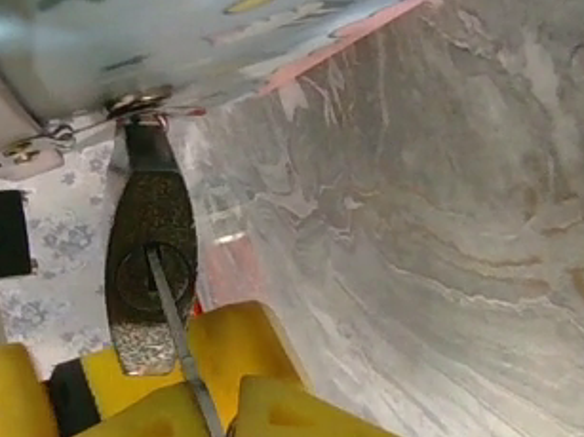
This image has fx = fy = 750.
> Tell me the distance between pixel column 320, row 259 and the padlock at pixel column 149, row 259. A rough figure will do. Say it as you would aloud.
eleven centimetres
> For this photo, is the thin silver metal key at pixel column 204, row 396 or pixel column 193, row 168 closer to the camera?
the thin silver metal key at pixel column 204, row 396
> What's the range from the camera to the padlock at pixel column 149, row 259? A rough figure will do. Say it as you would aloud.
ten centimetres
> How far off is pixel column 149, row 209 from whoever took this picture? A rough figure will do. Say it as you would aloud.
ten centimetres
